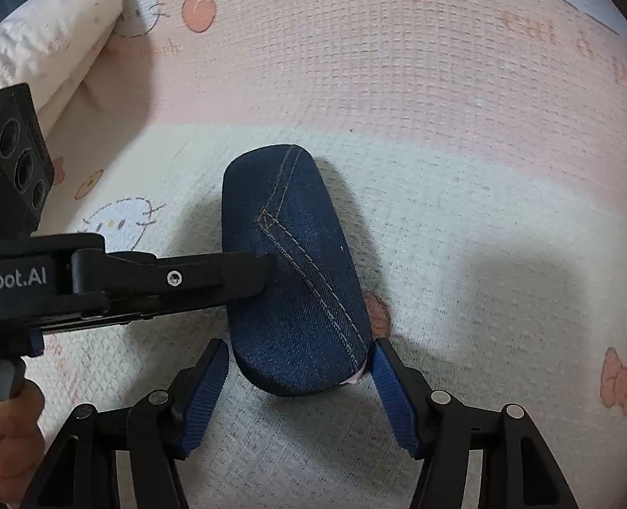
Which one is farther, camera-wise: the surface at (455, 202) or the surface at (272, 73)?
The surface at (272, 73)
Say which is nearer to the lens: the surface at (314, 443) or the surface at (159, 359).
The surface at (314, 443)
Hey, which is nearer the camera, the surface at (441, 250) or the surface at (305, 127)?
The surface at (441, 250)
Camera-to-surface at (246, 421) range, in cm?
10.9cm
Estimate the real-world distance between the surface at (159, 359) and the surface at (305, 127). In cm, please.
21.7cm
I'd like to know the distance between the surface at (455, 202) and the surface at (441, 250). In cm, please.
4.0cm
